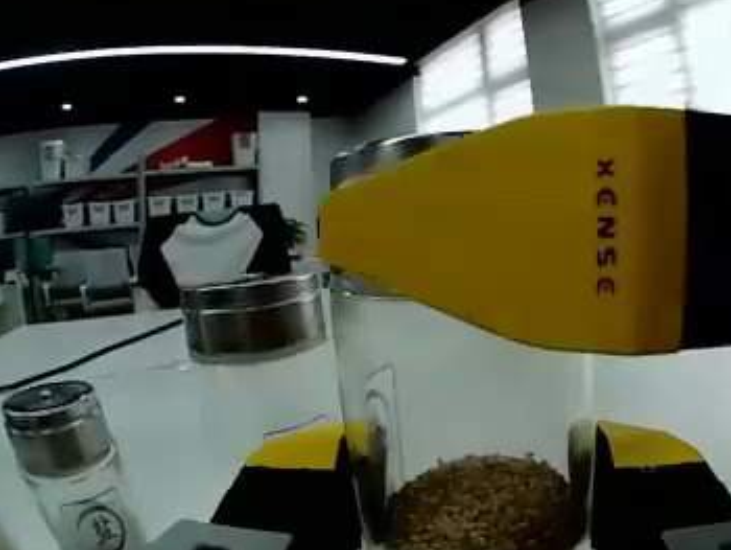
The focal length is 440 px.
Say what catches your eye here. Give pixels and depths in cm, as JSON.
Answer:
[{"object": "steel-lidded jar", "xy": [251, 318], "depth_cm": 14.0}, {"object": "white table", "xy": [109, 364], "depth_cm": 52.2}]

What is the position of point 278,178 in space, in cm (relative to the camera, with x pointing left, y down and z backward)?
(107.2, -111.5, -514.7)

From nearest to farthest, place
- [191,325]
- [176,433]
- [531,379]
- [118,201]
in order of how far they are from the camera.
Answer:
[531,379], [191,325], [176,433], [118,201]

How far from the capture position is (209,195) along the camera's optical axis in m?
4.864

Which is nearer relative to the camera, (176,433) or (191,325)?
(191,325)

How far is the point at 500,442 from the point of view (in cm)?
7.4

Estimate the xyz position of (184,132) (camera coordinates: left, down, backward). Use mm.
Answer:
(2304, -1631, -4902)

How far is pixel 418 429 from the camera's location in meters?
0.078

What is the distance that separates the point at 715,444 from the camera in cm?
17.0

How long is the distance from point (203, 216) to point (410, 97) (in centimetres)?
366.5

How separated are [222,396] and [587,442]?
11.5 cm

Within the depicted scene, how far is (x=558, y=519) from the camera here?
7.5 cm

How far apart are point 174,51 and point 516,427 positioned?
12.942 ft

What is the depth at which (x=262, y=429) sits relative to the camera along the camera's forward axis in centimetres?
14.1

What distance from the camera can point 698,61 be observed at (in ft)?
5.317

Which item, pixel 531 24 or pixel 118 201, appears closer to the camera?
pixel 531 24

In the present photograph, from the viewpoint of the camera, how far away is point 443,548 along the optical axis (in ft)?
0.254

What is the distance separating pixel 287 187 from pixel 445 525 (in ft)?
17.394
